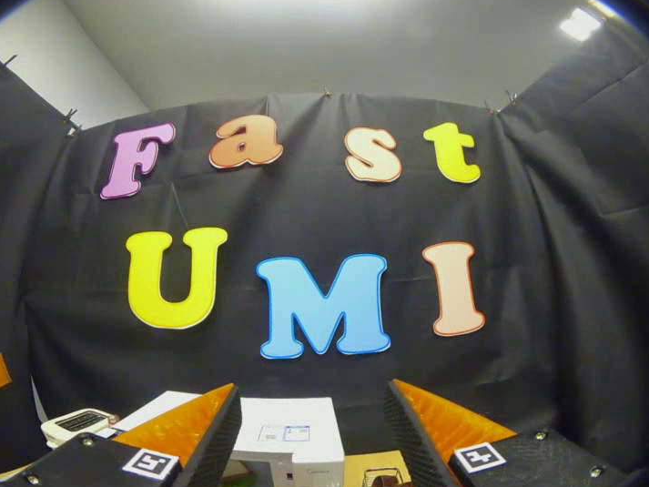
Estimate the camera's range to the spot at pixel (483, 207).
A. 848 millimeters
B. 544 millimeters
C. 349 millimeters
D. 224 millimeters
A.
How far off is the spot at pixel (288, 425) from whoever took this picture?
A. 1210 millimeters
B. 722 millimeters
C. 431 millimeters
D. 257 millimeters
C.
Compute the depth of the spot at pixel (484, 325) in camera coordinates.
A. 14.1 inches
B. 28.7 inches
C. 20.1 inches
B.
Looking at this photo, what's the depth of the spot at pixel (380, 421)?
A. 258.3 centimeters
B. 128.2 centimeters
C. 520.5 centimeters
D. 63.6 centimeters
D.
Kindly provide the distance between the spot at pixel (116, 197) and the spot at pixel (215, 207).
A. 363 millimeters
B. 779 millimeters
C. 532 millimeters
A.
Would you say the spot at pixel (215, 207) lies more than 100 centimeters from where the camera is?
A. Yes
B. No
B.
